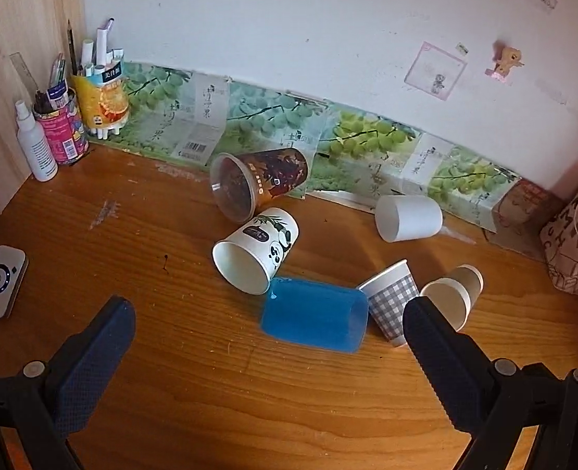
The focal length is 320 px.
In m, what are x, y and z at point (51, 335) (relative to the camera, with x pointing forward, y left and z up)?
(0.271, 0.258, -0.119)

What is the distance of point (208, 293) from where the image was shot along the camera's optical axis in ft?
1.143

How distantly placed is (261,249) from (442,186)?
376 millimetres

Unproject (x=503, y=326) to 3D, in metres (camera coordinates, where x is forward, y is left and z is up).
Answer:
(0.400, -0.331, -0.147)

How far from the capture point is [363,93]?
0.418 meters

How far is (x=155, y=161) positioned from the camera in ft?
1.448

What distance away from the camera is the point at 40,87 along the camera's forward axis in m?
0.325

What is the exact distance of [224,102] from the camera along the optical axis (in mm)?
469

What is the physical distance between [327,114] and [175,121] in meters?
0.257

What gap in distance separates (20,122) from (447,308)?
1.965 ft

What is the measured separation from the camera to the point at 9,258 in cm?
28.3

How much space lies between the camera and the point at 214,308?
13.39 inches

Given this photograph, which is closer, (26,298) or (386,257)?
(26,298)

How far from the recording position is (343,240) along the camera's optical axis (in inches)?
16.95

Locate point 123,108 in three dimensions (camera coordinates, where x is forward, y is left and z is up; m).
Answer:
(0.420, 0.256, 0.194)

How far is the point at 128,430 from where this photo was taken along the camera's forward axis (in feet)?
0.798

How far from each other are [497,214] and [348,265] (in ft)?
1.191

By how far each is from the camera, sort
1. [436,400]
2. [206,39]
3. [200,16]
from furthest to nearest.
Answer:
1. [206,39]
2. [200,16]
3. [436,400]

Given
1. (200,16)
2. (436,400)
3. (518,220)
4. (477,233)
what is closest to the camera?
(436,400)

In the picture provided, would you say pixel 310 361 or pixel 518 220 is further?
pixel 518 220

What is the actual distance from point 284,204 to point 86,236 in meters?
0.271

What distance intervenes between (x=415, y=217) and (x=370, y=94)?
0.185m
